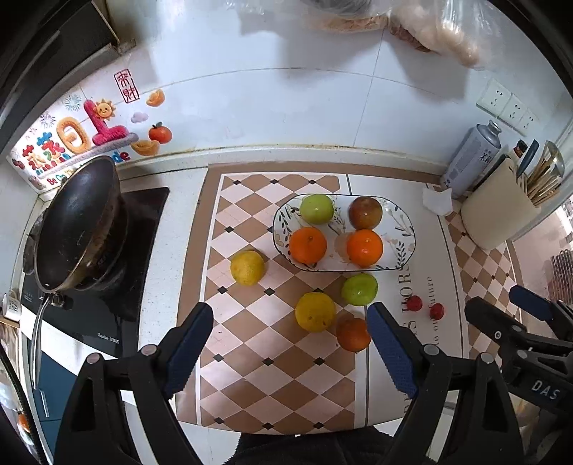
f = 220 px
[request] Please tell me the depth of point (255, 113) as seen from the camera.
[reply] Relative to the camera, point (255, 113) sits at a depth of 38.1 centimeters.
[request] Distance of point (375, 77) relative to point (273, 123)?
[reply] The real-world distance between point (273, 123) and point (375, 77) is approximately 22.8 centimeters.
[request] the depth at point (273, 123)?
[reply] Point (273, 123) sits 40.6 centimeters from the camera.
[request] what is distance of point (334, 415) to the camera
[reply] The range from the camera to point (334, 415) is 27.6 centimeters.
[request] In terms of depth, which comes first from the camera: point (356, 200) or point (312, 349)?
[reply] Out of point (356, 200) and point (312, 349), closest to the camera is point (312, 349).
[request] Estimate the real-world distance between point (356, 200) and point (255, 113).
[reply] The Euclidean distance from point (356, 200) to point (255, 113) measures 26.4 centimeters.
[request] Distance, point (206, 78) to point (334, 415)?
[reply] The 3D distance between point (206, 78) and point (334, 415) comes to 62.5 centimeters.
